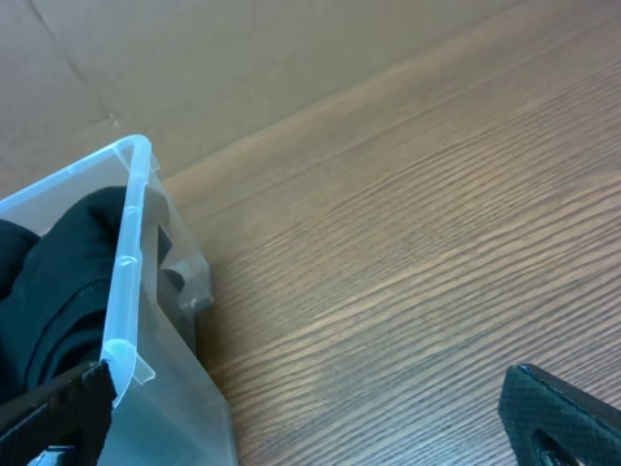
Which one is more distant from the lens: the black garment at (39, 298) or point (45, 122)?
Point (45, 122).
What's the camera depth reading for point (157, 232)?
27.9 centimetres.
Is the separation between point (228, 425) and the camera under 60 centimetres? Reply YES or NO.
YES.
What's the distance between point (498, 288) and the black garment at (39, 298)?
26.9 centimetres.
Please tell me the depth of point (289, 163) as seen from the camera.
49.8 centimetres.
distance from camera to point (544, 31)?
51.5 centimetres.
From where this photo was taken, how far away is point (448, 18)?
60.3 centimetres.
